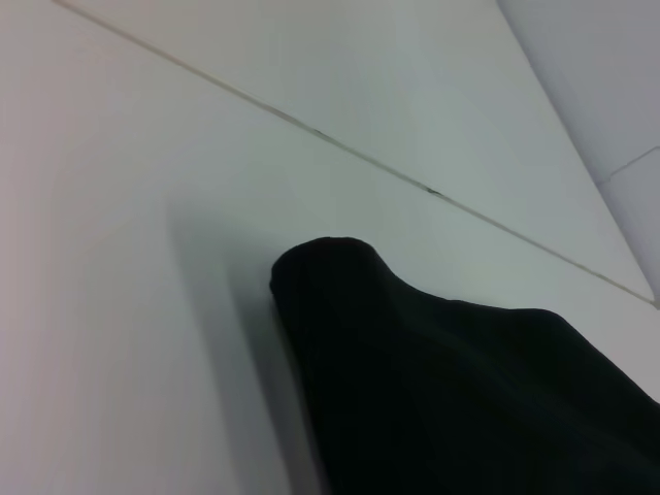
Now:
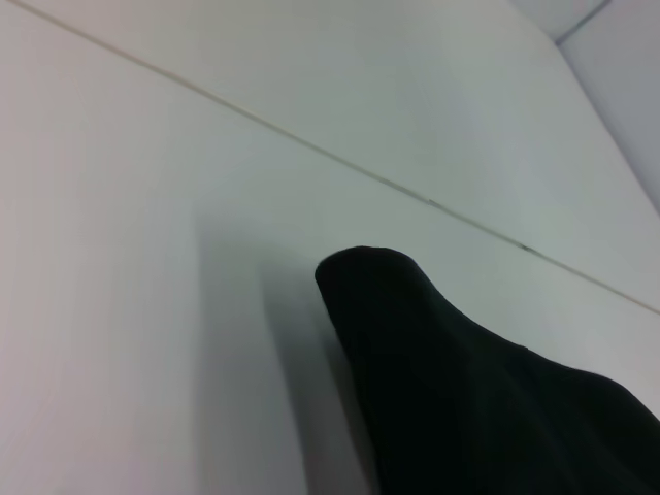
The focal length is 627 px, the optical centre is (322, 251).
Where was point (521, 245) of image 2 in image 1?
[430, 191]
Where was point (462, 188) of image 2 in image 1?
[364, 125]
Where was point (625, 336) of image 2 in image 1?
[542, 291]
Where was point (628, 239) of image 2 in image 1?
[555, 195]
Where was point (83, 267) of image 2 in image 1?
out of view
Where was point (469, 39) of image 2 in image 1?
out of view
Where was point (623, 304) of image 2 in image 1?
[543, 259]
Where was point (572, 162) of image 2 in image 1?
[500, 113]
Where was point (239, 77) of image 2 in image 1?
out of view
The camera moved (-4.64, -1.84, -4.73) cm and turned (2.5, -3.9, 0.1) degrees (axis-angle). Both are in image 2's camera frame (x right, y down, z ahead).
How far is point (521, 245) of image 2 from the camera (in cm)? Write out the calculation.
Match in image 1: (430, 191)
Lens distortion: small
Without the rotation = (430, 191) rotated by (-2.5, 3.9, -0.1) degrees = (474, 218)
Disparity in x = 474 - 521 = -47 px
Pixels from centre = 474 - 322 = 152 px
Depth = (focal length * move right - pixels from centre * move ahead) / disparity = (627 * (-4.64) - 152 * (-4.73)) / (-47) = (-2909.28 - (-718.96)) / (-47) = -2190.32 / (-47) = 46.6 cm
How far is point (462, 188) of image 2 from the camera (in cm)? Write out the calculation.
Match in image 1: (364, 125)
Lens distortion: small
Without the rotation = (364, 125) rotated by (-2.5, 3.9, -0.1) degrees = (406, 152)
Disparity in x = 406 - 462 = -56 px
Pixels from centre = 406 - 322 = 84 px
Depth = (focal length * move right - pixels from centre * move ahead) / disparity = (627 * (-4.64) - 84 * (-4.73)) / (-56) = (-2909.28 - (-397.32)) / (-56) = -2511.96 / (-56) = 44.9 cm
